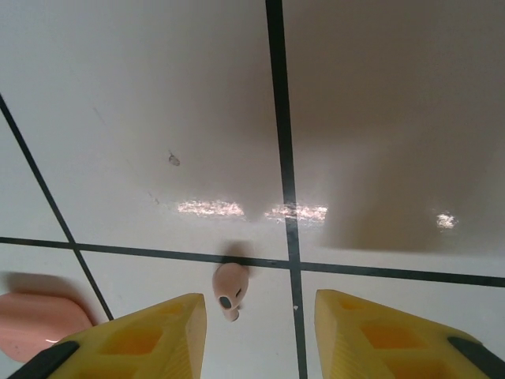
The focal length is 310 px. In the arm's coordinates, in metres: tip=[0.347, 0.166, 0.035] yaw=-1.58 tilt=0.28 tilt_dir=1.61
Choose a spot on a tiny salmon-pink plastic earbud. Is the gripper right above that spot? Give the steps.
Tiny salmon-pink plastic earbud: pixel (230, 280)
Spot straight below the gripper: (275, 259)
Error right in the image ~ -0.015 m
Error up in the image ~ -0.005 m
Image right, in the arm's axes = (cos(yaw), sin(yaw)) = (cos(-1.58), sin(-1.58)) = (-0.009, -1.000)
Image up, in the arm's axes = (-sin(yaw), cos(yaw)) = (1.000, -0.009)
Move = error right * image right + error up * image up = -0.015 * (-0.009, -1.000) + (-0.005) * (1.000, -0.009) = (-0.005, 0.015) m
New position = tip + move = (0.347, 0.166) + (-0.005, 0.015) = (0.342, 0.181) m
Length of the move = sqrt((-0.005)**2 + 0.015**2) = 0.016 m
Lined up (within 0.02 m)? 0.016 < 0.02, so yes
